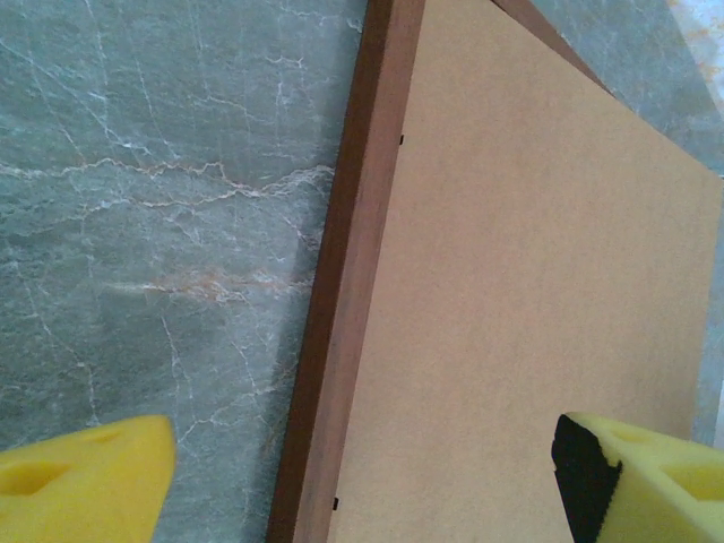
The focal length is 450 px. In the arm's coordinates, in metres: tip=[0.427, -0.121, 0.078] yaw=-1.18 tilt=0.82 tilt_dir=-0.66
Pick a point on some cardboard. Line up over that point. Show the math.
Cardboard: at (541, 285)
Where the gripper would land: (228, 372)
Gap right in the image ≈ 0.177 m
Gap up in the image ≈ 0.014 m
Image right, in the arm's axes = (cos(yaw), sin(yaw)) = (cos(-1.18), sin(-1.18)) = (0.381, -0.925)
Image up, in the arm's axes = (-sin(yaw), cos(yaw)) = (0.925, 0.381)
Move = gap right × image right + gap up × image up = 0.177 × (0.381, -0.925) + 0.014 × (0.925, 0.381) = (0.080, -0.158) m
Goal = tip + move = (0.427, -0.121) + (0.080, -0.158) = (0.507, -0.279) m
Length of the move = √(0.080² + (-0.158)²) = 0.177 m
Lined up before the move (within 0.02 m)? 0.177 ≥ 0.02, so no
